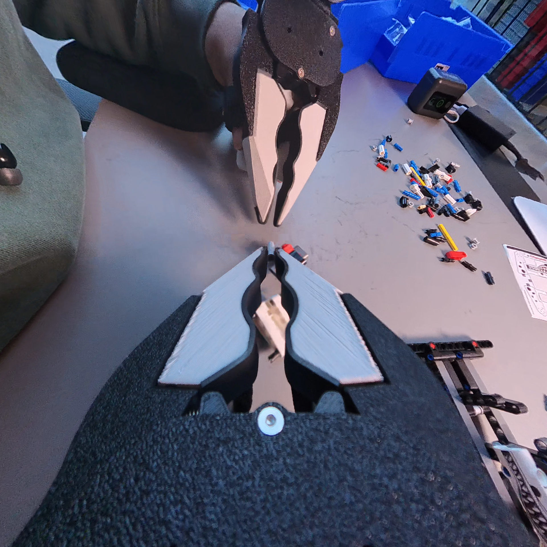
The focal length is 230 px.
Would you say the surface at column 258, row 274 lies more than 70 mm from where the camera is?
Yes.
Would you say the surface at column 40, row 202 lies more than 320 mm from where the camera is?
No.
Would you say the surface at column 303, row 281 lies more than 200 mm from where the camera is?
No.
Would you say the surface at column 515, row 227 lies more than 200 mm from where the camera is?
Yes.
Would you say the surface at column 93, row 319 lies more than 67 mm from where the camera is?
Yes.
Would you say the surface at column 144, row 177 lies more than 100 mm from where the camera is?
Yes.
